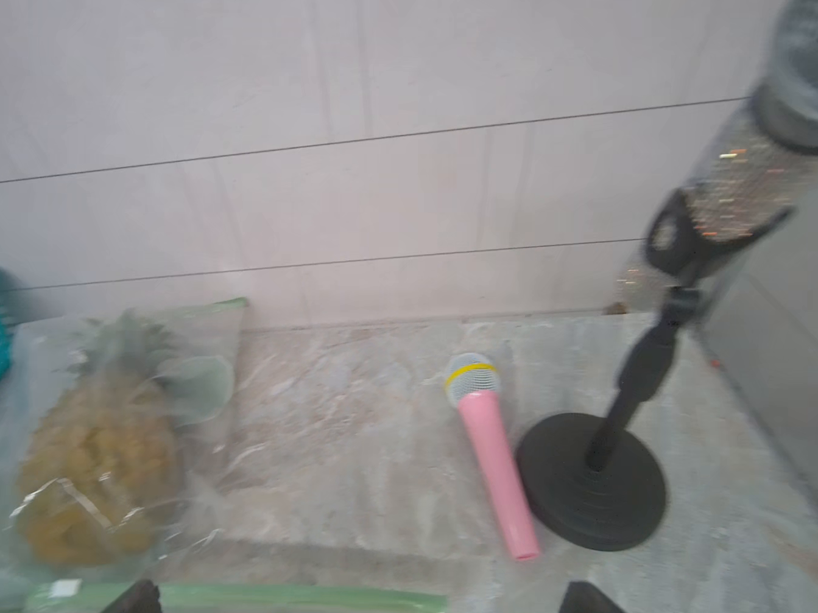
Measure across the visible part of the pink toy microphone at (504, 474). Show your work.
Actual size ≈ 17.9 cm
Endpoints: (461, 354), (534, 557)
Size in the image = √((534 - 461)² + (557 - 354)²) = 216 px
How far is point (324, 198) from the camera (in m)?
0.426
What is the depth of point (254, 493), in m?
0.381
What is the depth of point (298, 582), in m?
0.324
